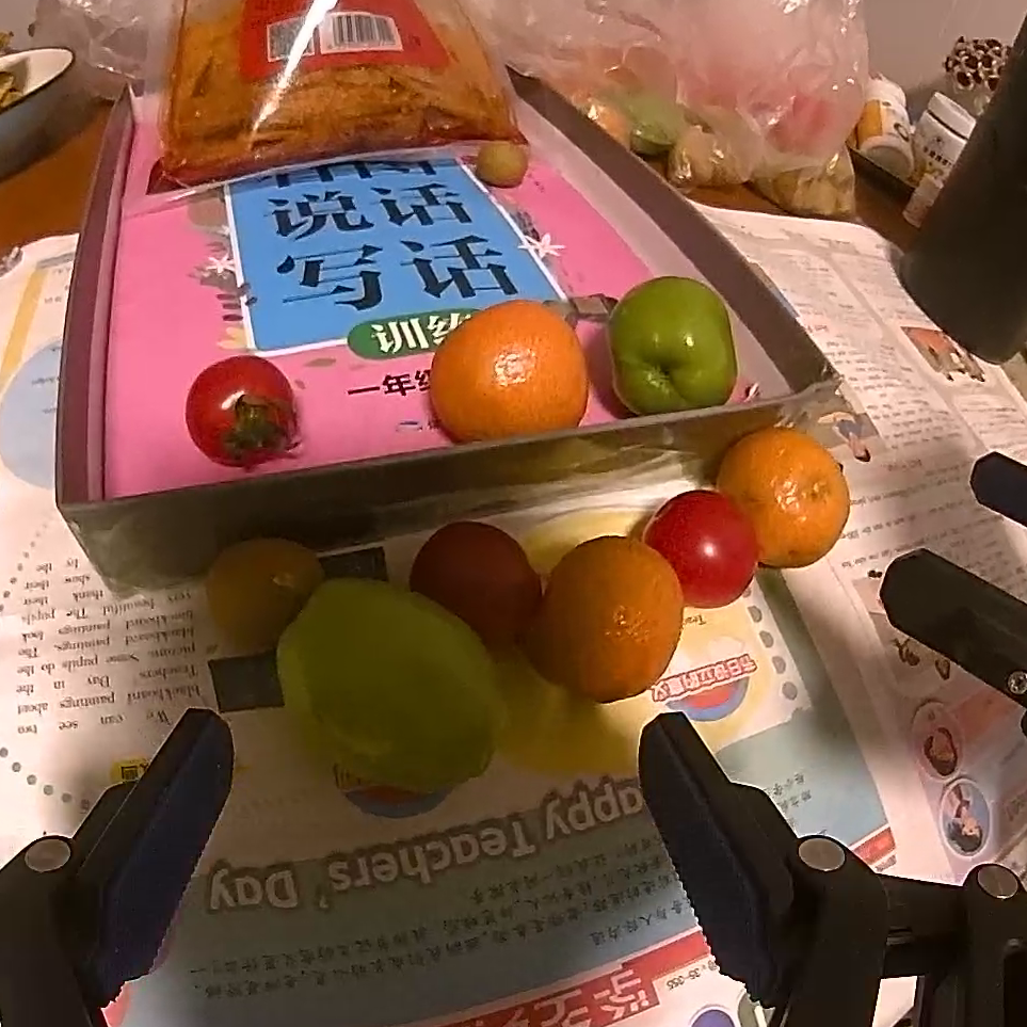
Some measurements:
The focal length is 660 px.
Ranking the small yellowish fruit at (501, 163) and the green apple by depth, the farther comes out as the small yellowish fruit.
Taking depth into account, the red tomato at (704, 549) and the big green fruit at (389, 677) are 8.8 centimeters apart.
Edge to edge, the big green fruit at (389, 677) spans 4.8 centimeters.
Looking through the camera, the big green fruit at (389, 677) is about 12.1 centimeters away.
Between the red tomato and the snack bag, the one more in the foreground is the red tomato.
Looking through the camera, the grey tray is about 15.0 centimeters away.
